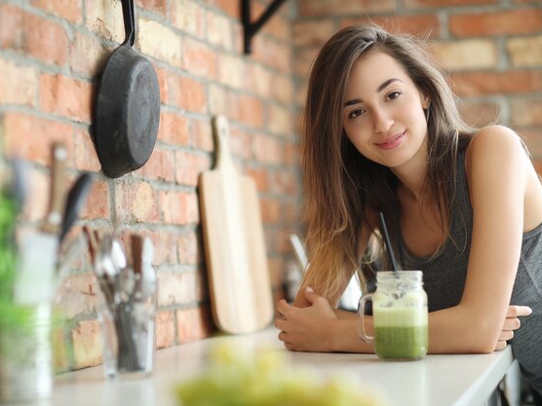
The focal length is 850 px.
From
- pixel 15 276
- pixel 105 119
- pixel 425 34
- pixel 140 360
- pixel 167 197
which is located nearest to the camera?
pixel 15 276

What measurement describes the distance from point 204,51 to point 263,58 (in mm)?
478

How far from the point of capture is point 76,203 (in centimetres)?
104

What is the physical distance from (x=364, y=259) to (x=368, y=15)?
3.32ft

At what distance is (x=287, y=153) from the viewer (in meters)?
2.68

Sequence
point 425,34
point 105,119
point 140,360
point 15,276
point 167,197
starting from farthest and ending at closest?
point 425,34 → point 167,197 → point 105,119 → point 140,360 → point 15,276

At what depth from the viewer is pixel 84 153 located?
1457mm

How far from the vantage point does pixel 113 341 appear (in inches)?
45.1

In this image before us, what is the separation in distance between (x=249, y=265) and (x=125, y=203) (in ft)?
1.97

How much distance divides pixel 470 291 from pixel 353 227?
1.49 feet

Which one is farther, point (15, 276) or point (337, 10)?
point (337, 10)

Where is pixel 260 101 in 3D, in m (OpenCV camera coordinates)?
(-0.03, -0.29, 2.46)

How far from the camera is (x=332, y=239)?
189 centimetres

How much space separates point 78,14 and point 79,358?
587 mm

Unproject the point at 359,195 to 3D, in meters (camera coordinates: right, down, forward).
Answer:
(0.21, -0.02, 1.97)

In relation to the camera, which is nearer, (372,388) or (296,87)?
(372,388)

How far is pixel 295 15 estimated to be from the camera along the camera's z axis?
279 cm

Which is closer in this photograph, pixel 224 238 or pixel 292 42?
pixel 224 238

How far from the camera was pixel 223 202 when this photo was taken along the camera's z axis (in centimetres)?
203

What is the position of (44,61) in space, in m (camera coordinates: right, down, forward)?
(-0.36, -0.22, 1.34)

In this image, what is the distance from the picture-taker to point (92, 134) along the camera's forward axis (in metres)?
1.49

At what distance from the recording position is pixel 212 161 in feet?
6.77

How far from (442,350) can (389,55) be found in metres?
0.63
